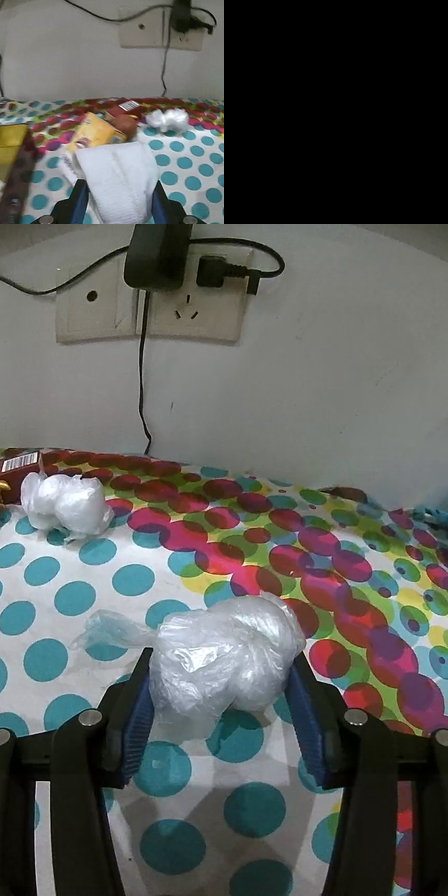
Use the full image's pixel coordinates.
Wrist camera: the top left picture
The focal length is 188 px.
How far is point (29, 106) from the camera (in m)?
0.409
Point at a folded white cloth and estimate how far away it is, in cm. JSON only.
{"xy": [121, 176], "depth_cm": 10.6}
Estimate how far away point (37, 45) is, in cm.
34.4
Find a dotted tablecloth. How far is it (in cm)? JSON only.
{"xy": [197, 198], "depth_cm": 21.9}
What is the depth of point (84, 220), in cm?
20.5
